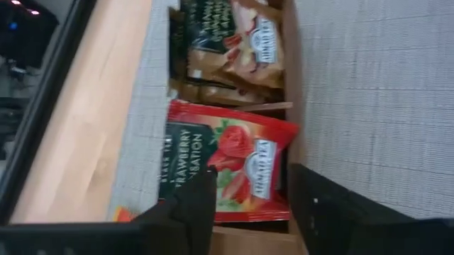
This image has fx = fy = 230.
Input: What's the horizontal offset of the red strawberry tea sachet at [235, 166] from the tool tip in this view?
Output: 0.7 cm left.
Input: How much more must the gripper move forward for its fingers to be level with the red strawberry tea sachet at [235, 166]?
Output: 1.4 cm.
